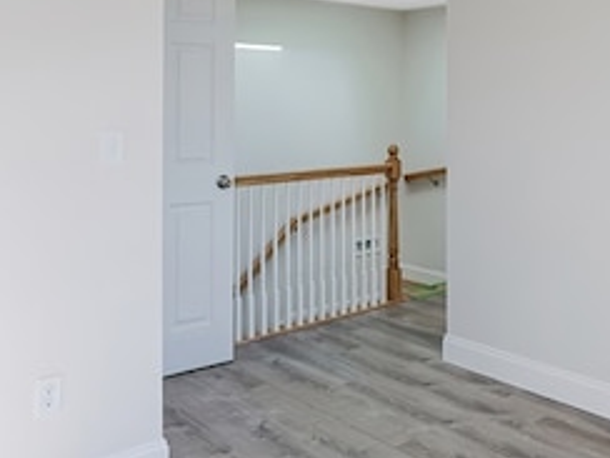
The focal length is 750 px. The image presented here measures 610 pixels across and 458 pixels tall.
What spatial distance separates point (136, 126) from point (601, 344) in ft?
7.07

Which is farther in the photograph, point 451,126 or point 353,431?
point 451,126

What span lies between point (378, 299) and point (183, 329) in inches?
67.8

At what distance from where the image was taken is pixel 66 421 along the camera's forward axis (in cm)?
272

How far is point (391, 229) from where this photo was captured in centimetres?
530

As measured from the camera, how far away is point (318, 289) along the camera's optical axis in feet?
17.0

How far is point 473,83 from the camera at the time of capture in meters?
3.74

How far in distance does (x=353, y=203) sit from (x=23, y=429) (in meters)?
3.11

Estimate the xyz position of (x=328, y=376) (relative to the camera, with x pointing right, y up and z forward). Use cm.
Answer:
(15, -73, 393)

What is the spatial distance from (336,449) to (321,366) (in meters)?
1.01

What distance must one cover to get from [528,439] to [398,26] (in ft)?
14.7

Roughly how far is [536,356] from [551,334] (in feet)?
0.51

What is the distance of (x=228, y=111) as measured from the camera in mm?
4105

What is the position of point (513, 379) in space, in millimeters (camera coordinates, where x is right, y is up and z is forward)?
(1039, -728, 3673)

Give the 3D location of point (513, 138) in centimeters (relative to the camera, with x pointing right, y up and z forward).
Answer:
(103, 44, 356)

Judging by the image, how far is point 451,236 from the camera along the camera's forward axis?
3.96 meters

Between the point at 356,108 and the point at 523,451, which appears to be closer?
the point at 523,451

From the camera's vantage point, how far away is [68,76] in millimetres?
2585

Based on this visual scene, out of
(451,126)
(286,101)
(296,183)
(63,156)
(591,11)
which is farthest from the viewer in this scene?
(286,101)

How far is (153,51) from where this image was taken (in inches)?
108

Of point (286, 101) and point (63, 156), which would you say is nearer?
point (63, 156)

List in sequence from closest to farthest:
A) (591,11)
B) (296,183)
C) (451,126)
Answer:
1. (591,11)
2. (451,126)
3. (296,183)

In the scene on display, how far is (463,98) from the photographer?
3796mm
